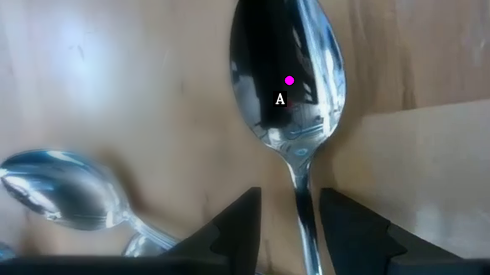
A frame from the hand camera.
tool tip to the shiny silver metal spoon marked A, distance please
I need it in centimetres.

roughly 5 cm

